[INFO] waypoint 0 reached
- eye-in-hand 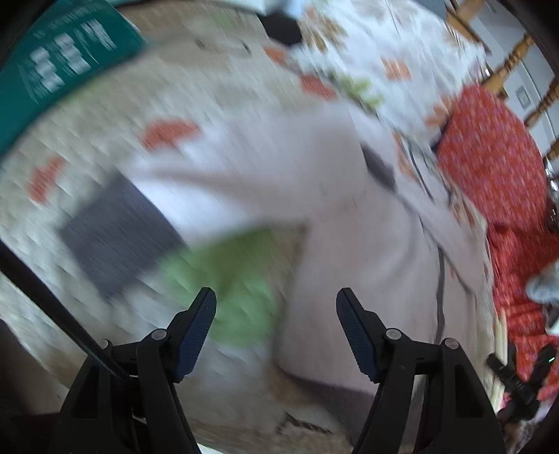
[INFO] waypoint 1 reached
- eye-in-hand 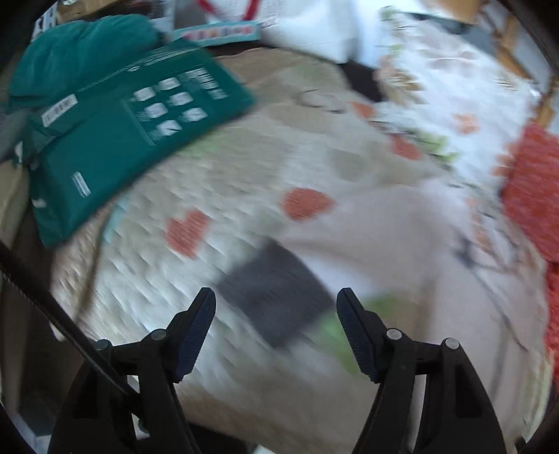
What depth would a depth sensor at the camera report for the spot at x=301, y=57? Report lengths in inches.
Looks like 17.1 inches.
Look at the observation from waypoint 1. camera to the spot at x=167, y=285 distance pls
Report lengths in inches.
Maybe 6.1 inches.
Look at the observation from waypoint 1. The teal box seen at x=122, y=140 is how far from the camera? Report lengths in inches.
The teal box seen at x=122, y=140 sits about 6.9 inches away.
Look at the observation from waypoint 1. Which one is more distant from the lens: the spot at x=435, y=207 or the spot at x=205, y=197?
The more distant is the spot at x=435, y=207.
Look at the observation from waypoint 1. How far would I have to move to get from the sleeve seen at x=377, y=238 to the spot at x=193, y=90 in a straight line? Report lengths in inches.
11.8 inches or so.
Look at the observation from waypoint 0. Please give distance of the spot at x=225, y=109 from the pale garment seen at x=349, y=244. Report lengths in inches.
About 7.7 inches, straight-line.
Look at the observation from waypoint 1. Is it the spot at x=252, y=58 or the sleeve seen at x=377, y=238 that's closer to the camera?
That would be the sleeve seen at x=377, y=238.
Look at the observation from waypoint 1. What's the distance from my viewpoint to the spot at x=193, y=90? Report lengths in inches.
8.9 inches, roughly.
